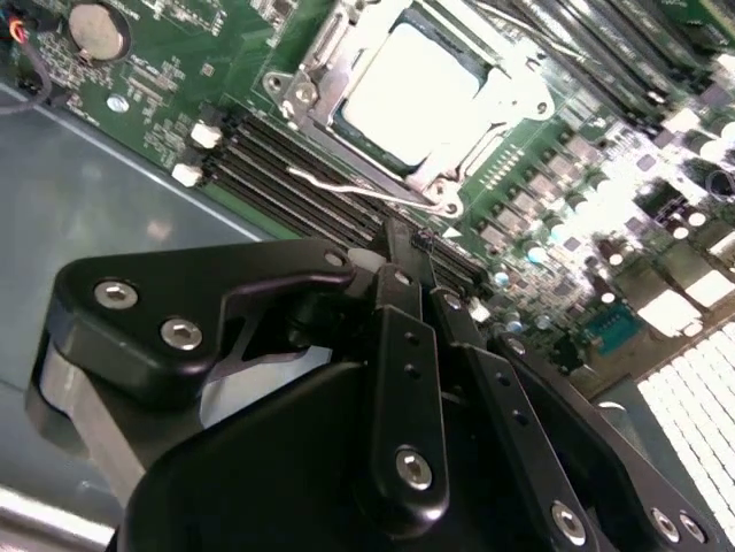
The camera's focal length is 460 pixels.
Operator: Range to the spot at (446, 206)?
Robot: about 211 mm
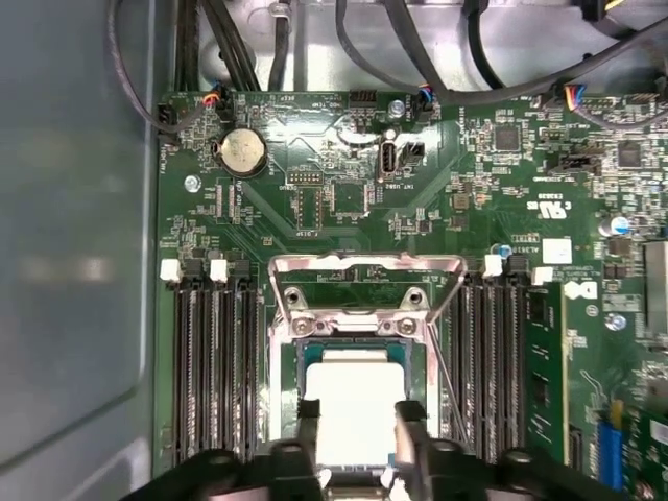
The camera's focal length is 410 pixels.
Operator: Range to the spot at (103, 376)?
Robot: about 150 mm
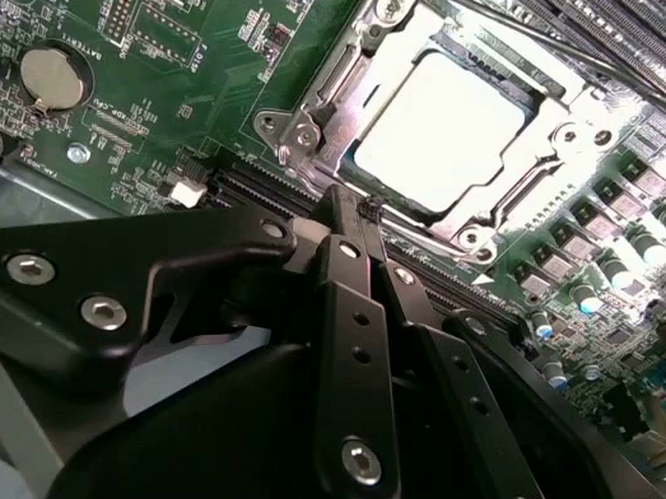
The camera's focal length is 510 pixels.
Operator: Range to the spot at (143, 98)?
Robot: about 164 mm
